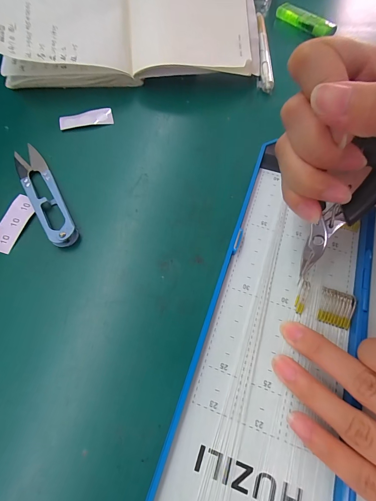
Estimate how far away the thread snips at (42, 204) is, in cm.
19.3
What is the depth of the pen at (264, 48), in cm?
26.9
